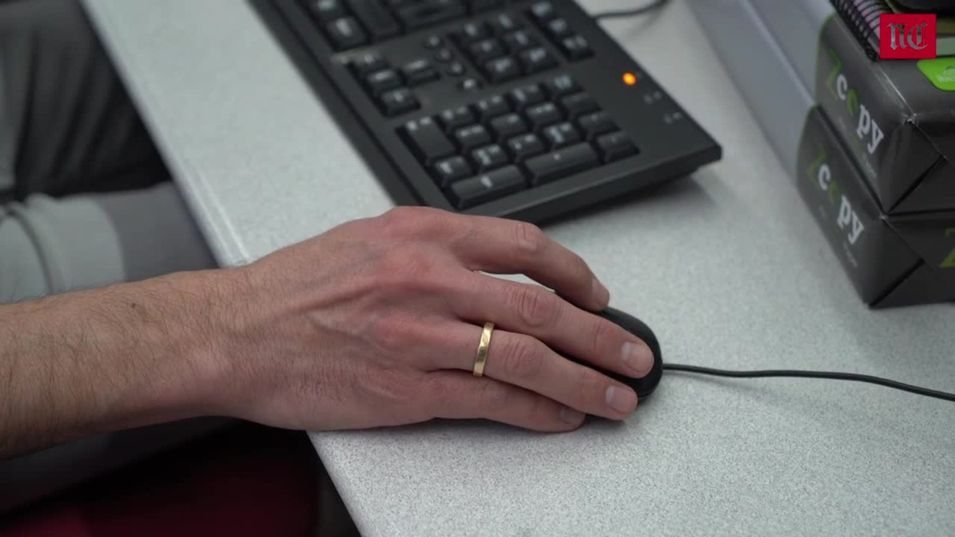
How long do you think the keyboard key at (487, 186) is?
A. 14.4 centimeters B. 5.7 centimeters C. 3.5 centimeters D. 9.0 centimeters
C
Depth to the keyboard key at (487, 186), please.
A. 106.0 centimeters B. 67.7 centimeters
B
